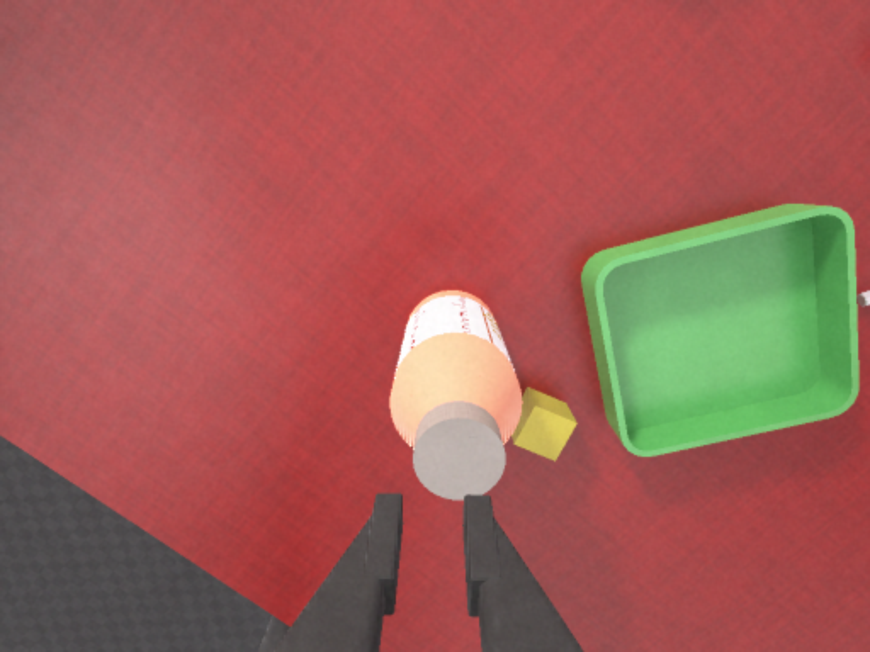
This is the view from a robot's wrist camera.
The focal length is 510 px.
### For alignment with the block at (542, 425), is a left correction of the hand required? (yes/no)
No

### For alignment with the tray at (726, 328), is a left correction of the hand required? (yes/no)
No

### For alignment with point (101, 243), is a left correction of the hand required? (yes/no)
Yes

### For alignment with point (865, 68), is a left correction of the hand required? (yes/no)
No

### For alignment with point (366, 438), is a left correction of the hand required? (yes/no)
Yes

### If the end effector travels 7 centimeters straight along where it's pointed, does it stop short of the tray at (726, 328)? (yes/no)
Yes

